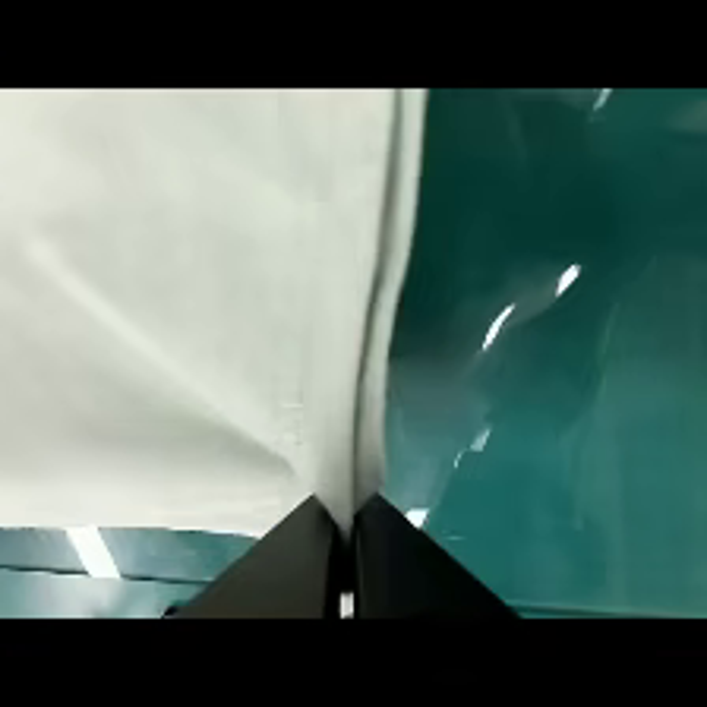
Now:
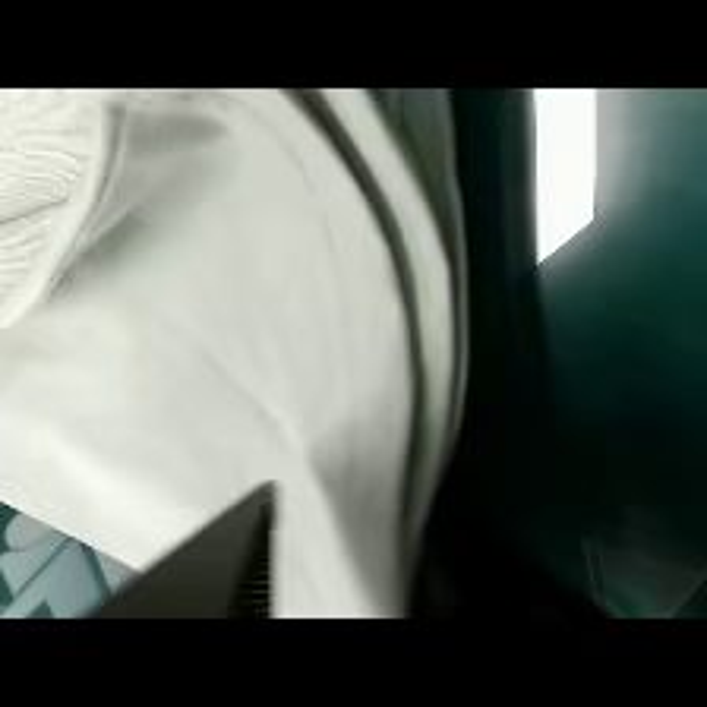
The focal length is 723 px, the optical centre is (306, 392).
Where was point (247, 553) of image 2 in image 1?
on the gripper
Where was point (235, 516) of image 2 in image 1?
on the gripper
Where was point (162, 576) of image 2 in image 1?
on the gripper
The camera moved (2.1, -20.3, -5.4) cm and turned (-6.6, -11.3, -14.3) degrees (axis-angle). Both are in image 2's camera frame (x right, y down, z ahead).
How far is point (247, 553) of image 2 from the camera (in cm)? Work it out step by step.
In image 1: it moves with the camera, so can't triangulate
Depth by eye ≈ 13.1 cm
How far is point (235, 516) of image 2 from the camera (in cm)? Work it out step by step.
In image 1: it moves with the camera, so can't triangulate
Depth by eye ≈ 14.3 cm
